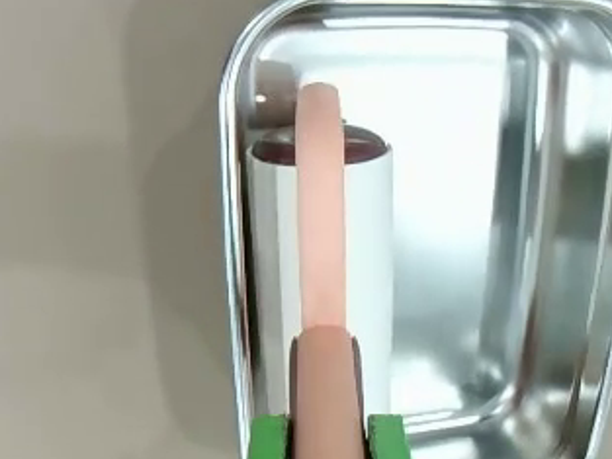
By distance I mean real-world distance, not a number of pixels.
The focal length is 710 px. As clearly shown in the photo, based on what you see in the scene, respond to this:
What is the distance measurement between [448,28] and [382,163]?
64 millimetres

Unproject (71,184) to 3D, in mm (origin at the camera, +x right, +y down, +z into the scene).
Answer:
(-78, -15, 228)

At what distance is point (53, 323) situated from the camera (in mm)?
243

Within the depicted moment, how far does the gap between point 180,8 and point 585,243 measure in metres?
0.155

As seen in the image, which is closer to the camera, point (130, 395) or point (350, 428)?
point (350, 428)

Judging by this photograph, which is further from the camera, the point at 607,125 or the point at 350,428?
the point at 607,125

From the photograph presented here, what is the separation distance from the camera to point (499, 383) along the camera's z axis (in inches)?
10.96

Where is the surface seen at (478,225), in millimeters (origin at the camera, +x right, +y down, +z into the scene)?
(63, -2, 256)

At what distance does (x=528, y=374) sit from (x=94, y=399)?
170 mm

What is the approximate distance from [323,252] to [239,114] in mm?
42

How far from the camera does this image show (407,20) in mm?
221

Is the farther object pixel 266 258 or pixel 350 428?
pixel 266 258

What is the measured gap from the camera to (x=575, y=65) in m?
0.221

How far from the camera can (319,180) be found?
16.9 centimetres

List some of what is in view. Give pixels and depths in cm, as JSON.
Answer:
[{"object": "white roller", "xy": [370, 258], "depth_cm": 19.7}]

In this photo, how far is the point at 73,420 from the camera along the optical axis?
25.7cm

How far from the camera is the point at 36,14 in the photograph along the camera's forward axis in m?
0.208

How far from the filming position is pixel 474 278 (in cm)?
26.4
